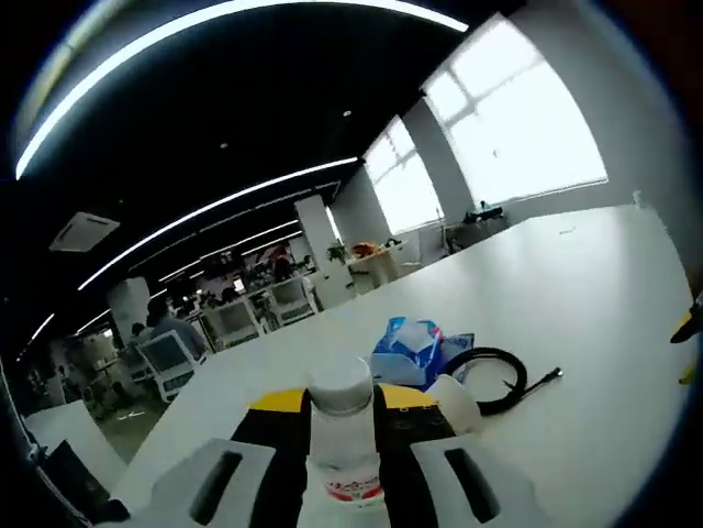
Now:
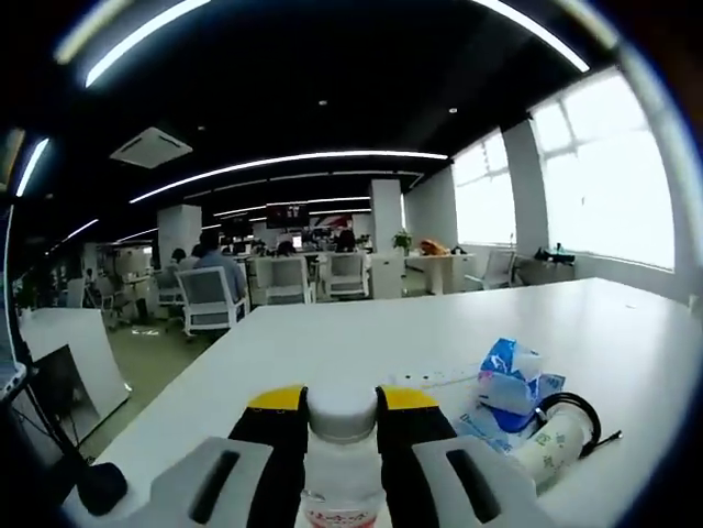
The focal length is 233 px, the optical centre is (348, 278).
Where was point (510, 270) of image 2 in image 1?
[445, 243]
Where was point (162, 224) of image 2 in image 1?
[113, 304]
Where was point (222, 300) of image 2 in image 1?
[185, 361]
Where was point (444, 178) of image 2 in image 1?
[361, 179]
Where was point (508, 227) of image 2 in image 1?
[431, 203]
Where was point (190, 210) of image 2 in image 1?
[135, 283]
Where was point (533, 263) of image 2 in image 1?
[465, 228]
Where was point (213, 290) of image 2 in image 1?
[174, 354]
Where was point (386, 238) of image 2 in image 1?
[322, 253]
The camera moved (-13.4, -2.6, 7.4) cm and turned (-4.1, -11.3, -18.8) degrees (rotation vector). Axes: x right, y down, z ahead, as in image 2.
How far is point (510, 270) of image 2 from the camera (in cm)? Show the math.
Same point in image 1: (445, 243)
Lens distortion: too large to triangulate
Estimated depth ≈ 220.5 cm
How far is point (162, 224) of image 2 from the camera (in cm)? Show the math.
Same point in image 1: (113, 304)
Lens distortion: too large to triangulate
Estimated depth ≈ 391.6 cm
